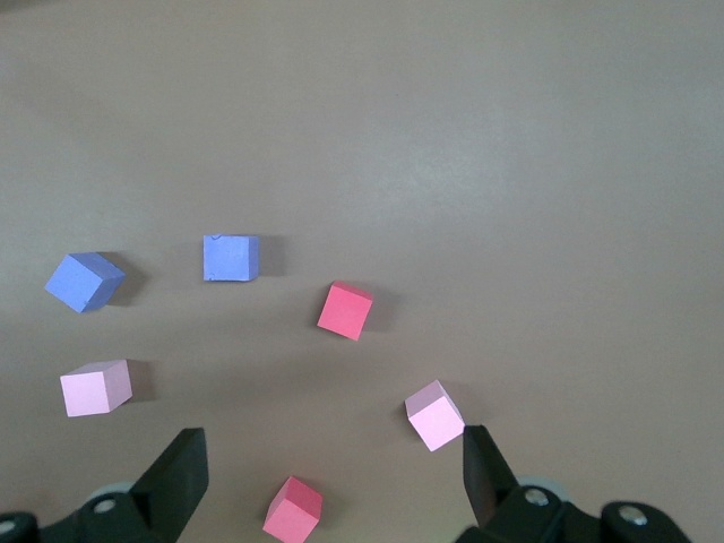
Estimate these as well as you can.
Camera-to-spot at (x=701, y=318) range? about 64.7 centimeters
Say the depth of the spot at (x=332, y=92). about 61.7 centimeters
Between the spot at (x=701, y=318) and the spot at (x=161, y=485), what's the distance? about 77.1 centimeters
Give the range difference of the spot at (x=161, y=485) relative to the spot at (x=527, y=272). about -52.7 centimeters
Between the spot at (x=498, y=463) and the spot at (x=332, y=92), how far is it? about 59.0 centimeters
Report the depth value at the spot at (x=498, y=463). about 12.3 centimeters
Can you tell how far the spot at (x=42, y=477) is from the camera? about 68.0 centimeters
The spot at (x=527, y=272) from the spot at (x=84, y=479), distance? about 75.4 centimeters
